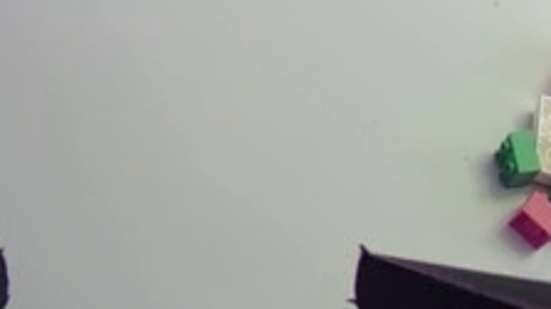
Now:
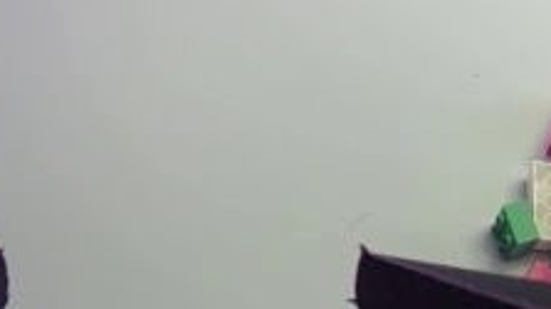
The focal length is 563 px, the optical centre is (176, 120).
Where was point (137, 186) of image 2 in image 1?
[151, 73]
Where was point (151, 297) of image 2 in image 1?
[158, 183]
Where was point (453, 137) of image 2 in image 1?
[466, 60]
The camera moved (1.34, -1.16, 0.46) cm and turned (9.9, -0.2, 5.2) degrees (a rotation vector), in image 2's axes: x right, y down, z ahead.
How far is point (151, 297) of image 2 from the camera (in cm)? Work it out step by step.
In image 1: (158, 183)
Lens distortion: too large to triangulate
Depth: about 40.5 cm
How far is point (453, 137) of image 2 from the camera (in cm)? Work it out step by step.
In image 1: (466, 60)
Lens distortion: too large to triangulate
Depth: about 41.1 cm
